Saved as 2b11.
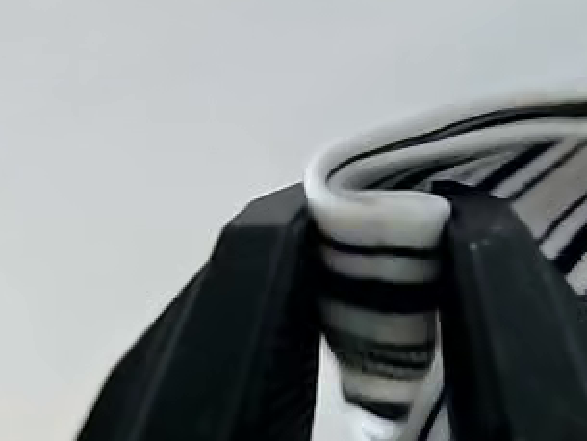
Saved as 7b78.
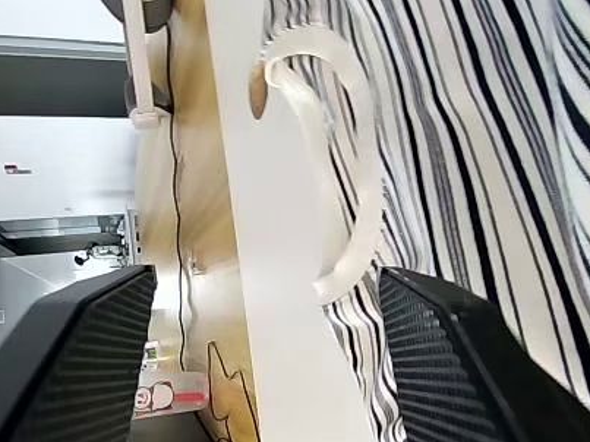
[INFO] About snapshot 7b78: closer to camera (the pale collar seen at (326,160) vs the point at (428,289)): the point at (428,289)
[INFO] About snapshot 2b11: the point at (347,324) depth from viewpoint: 86mm
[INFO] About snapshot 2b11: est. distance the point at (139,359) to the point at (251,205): 28mm
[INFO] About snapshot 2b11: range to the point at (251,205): 87mm
